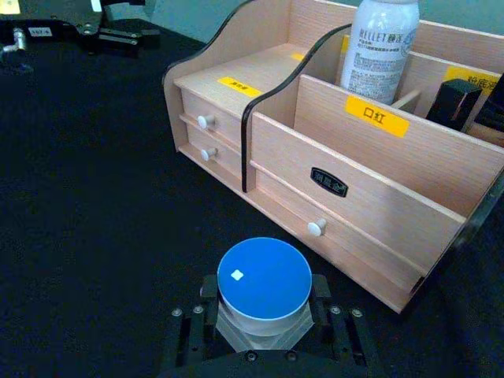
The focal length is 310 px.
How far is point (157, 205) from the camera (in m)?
0.294
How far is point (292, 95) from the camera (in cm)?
26.9
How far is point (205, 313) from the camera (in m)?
0.138
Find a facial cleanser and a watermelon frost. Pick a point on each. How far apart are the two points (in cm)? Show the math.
Facial cleanser: at (379, 54), depth ≈ 21.6 cm
Watermelon frost: at (264, 277), depth ≈ 15.3 cm
Offset in the image plane ≈ 16.2 cm
Depth offset = 21.6 − 15.3 = 6.3 cm
Straight-line distance = √(offset in the image plane² + depth offset²) = √(16.2² + 6.3²) = 17.4 cm
